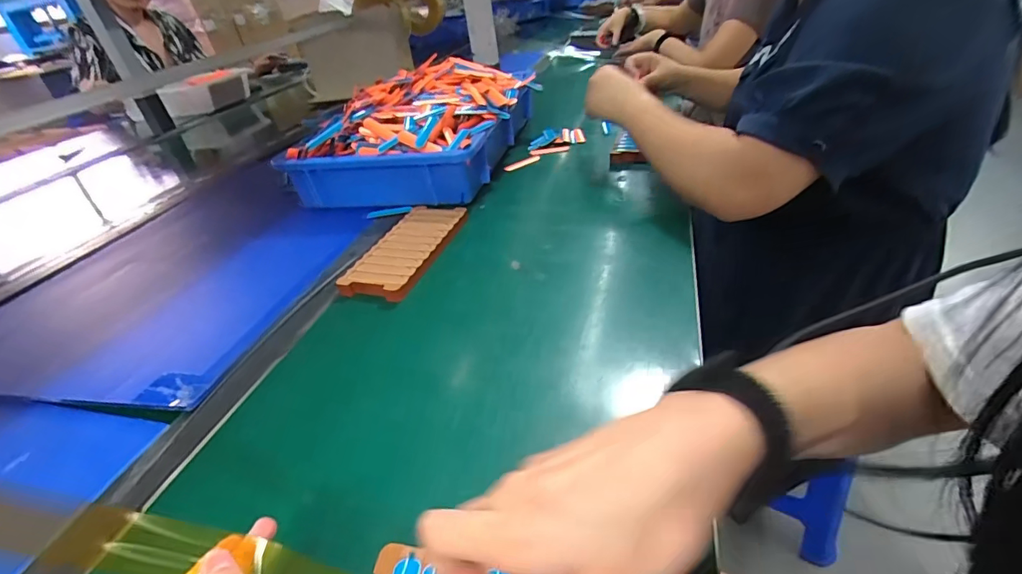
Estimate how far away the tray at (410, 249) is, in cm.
53.1
